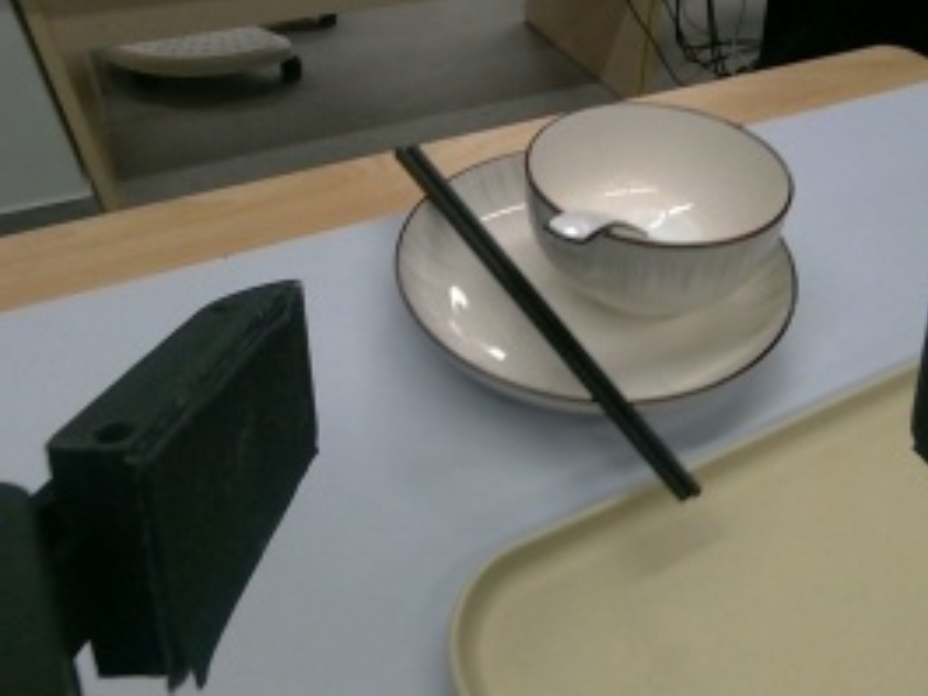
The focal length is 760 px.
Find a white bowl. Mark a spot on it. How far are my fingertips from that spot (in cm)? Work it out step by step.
Where the fingertips would meet: pixel (601, 326), depth ≈ 11.4 cm
White bowl: pixel (656, 187), depth ≈ 37.1 cm
Forward = object depth − fingertip depth = 37.1 − 11.4 = 25.7 cm
Right of the fingertips ≈ 4.9 cm
Down from the fingertips ≈ -5.1 cm
Straight-line distance = √(forward² + right² + down²) = √(25.7² + 4.9² + (-5.1)²) = 26.7 cm
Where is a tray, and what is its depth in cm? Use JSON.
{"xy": [821, 582], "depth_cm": 25.9}
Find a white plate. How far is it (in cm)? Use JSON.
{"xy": [674, 354], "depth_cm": 33.1}
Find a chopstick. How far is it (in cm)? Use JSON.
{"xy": [558, 337], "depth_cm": 28.7}
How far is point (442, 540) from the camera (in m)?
0.268
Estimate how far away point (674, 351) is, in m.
0.332
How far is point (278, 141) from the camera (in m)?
1.607
